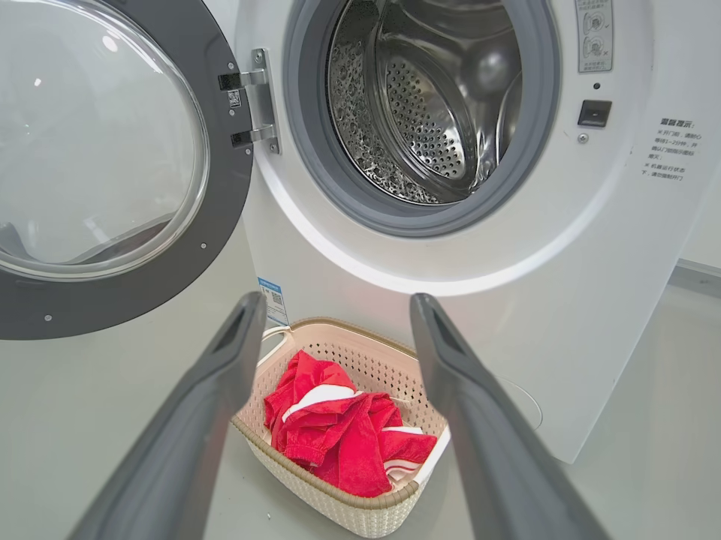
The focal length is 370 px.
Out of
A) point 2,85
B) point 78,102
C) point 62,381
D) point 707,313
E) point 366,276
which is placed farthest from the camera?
point 707,313

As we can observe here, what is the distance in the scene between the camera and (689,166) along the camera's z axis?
297 millimetres

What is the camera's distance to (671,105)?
0.286 metres

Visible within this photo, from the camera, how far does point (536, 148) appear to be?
1.184 ft

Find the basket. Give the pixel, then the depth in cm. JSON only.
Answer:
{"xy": [361, 517], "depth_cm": 39.0}

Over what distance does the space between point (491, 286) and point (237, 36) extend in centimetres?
43.4

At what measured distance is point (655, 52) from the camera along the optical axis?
278mm

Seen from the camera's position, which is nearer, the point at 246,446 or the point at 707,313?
the point at 246,446

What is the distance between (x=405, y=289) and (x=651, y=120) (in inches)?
11.39

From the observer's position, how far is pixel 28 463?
49.1 cm

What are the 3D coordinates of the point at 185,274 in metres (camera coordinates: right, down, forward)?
(-0.231, 0.005, 0.468)

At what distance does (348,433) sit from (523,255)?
0.298 meters

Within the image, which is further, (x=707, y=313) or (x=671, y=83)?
(x=707, y=313)

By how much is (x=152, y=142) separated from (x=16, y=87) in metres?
0.118

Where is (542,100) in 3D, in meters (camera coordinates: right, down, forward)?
(0.155, -0.146, 0.341)

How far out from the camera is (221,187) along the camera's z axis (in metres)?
0.474

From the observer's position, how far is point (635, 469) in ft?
1.692

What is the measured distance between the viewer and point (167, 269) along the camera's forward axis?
44.6 centimetres

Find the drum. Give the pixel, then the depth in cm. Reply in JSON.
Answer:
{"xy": [427, 120], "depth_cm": 77.3}
